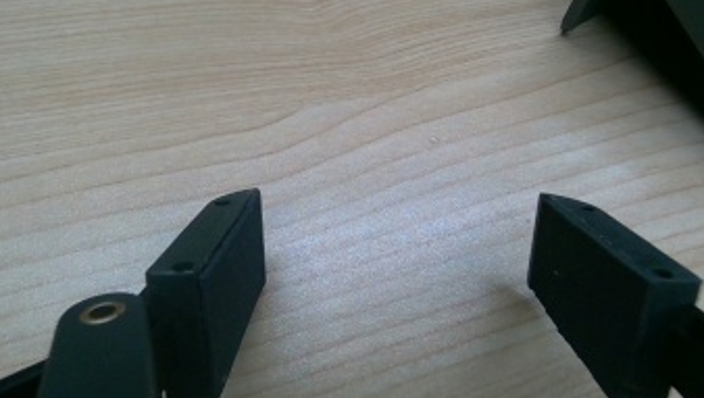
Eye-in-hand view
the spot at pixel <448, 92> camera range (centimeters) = 14
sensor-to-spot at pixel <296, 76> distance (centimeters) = 14
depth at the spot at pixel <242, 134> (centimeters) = 13
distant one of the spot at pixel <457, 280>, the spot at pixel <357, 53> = spot at pixel <357, 53>
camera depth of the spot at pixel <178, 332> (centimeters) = 7
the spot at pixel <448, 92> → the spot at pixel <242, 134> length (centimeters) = 7
